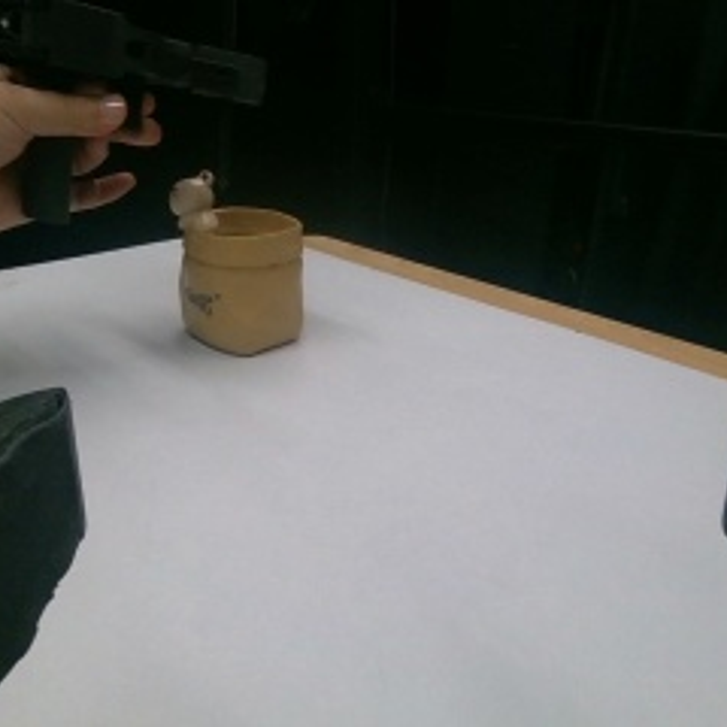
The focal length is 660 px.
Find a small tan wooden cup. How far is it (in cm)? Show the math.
Position in the image: (240, 262)
Opposite edges: (180, 281), (301, 281)
Apparent size = 301 − 180 = 121 px
True size ≈ 7.6 cm
Distance = focal length × true size ÷ apparent size = 660 × 7.6 ÷ 121 = 41.5 cm
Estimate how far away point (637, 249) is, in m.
1.874
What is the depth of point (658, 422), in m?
0.354
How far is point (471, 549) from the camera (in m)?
0.256
